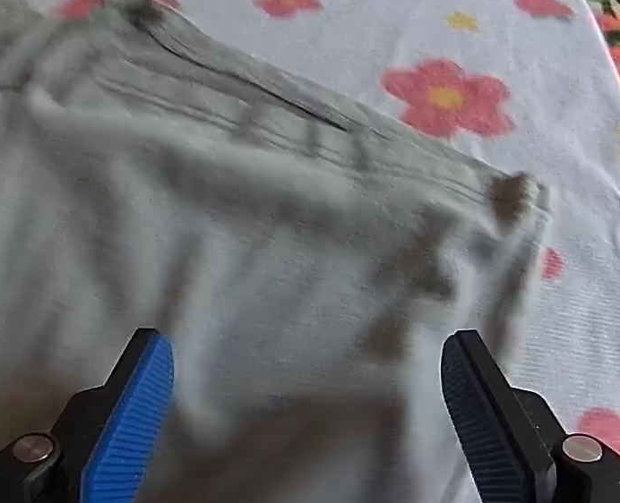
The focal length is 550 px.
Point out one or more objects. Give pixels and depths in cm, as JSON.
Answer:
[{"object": "pants", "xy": [95, 217], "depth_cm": 18.0}]

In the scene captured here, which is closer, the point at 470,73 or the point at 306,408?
the point at 306,408

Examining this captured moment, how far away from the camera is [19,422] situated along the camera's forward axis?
0.455 feet

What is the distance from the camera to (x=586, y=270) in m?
0.170

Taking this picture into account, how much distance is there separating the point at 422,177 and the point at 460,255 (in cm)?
3.4

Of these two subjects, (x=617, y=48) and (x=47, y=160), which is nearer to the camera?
(x=47, y=160)

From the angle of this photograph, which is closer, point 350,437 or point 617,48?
point 350,437

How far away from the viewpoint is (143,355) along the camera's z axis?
0.369 ft

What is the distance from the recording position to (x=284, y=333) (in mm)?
159

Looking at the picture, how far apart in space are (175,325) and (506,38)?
0.200 m

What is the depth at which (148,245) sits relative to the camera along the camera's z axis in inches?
6.87

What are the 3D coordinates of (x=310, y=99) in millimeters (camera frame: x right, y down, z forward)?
(0, -58, 214)

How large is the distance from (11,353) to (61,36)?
16.1cm

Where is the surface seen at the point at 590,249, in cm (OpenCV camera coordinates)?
(9.4, 0.1, 17.5)

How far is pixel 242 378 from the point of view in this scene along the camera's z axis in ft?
0.494

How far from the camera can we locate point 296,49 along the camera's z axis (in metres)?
0.239

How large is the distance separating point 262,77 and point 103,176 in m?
0.077

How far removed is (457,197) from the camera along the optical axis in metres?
0.187
